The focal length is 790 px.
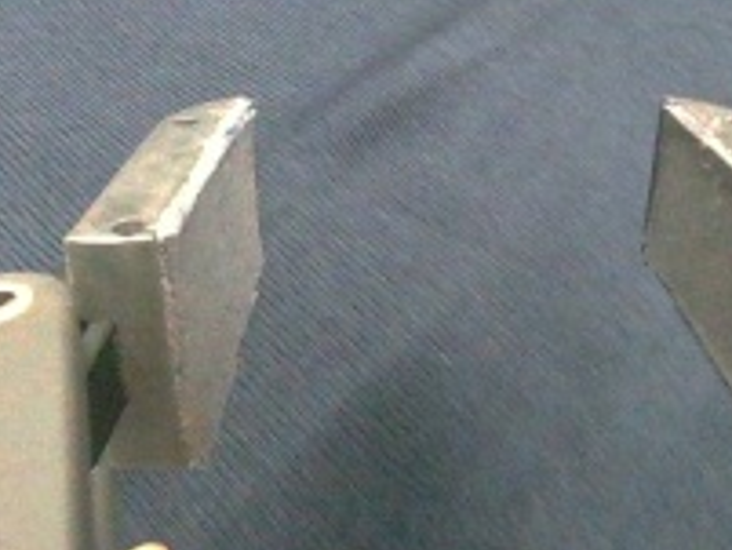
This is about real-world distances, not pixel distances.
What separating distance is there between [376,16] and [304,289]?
80 millimetres

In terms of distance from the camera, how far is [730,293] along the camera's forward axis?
8.9 cm

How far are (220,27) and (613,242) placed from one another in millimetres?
100

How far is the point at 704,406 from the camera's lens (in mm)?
136

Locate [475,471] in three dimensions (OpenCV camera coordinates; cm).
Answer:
(1.8, 3.1, 12.7)

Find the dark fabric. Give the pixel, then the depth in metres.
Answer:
[446,103], 0.171 metres

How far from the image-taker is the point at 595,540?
0.406ft

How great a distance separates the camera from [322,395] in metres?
0.13

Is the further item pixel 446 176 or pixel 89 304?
pixel 446 176

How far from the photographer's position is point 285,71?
172mm

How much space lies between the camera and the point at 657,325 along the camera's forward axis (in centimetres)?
14.4

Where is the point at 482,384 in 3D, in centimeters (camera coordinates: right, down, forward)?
(2.0, 1.8, 13.5)

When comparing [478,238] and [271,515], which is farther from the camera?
[478,238]

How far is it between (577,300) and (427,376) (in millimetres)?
33

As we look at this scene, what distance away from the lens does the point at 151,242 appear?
76 millimetres

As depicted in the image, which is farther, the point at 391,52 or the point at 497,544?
the point at 391,52

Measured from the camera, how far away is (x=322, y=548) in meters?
0.12
